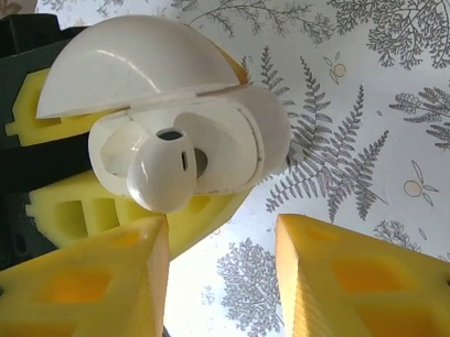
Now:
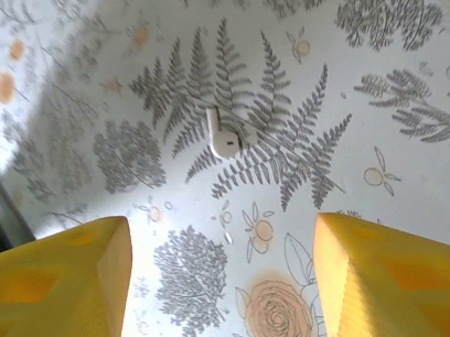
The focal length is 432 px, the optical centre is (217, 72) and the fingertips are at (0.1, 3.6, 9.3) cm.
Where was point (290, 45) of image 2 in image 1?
[328, 68]
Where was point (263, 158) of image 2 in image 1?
[309, 173]
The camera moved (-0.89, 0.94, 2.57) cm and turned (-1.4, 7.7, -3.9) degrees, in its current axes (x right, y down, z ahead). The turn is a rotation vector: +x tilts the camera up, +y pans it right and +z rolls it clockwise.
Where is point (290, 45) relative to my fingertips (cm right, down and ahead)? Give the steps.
Same point in image 1: (328, 68)
Lens distortion: small
Without the rotation = (328, 68) rotated by (1.4, -7.7, 3.9) degrees = (268, 63)
Parallax in x = 268 - 290 = -22 px
Pixels from centre = 268 - 217 = 51 px
Depth = (focal length * move right - pixels from centre * move ahead) / parallax = (432 * (-0.89) - 51 * 2.57) / (-22) = (-384.48 - 131.07) / (-22) = -515.55 / (-22) = 23.4 cm
Right of the camera = (x - centre x) * depth / focal length = (290 - 217) * 23.4 / 432 = 4.0 cm
Down from the camera = (y - centre y) * depth / focal length = (45 - 72) * 23.4 / 432 = -1.5 cm
Offset = (right, down, depth) - fingertips = (4.0, -1.5, 23.4) - (0.1, 3.6, 9.3) = (3.9, -5.1, 14.1) cm
If I closed now, would that point be between the fingertips? no
